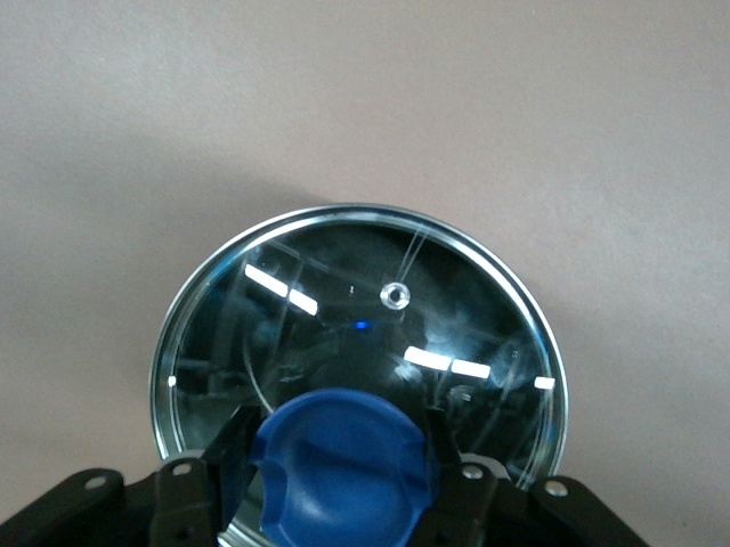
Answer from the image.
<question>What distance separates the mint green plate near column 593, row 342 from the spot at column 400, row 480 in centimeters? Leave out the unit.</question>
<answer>no mint green plate in view</answer>
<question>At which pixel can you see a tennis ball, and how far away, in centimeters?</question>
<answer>not found</answer>
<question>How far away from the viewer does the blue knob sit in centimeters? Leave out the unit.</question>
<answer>13.6</answer>
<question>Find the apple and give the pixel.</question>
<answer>not in frame</answer>
